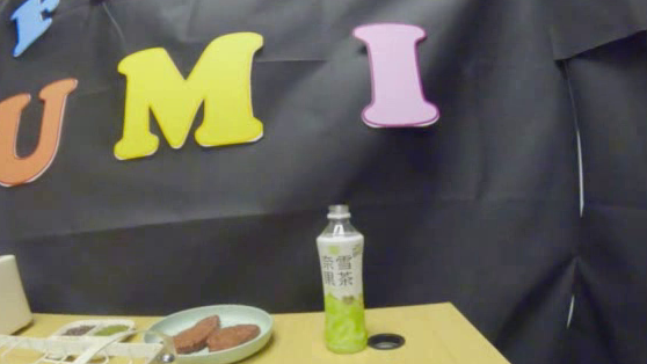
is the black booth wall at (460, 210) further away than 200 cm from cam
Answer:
nope
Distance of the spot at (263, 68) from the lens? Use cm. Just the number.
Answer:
79.2
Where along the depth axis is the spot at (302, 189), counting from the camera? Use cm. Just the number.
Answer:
75.9
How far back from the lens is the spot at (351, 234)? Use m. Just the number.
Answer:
0.467
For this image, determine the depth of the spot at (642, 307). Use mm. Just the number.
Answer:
496
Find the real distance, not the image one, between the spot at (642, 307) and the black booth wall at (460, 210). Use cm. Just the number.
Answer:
46.6
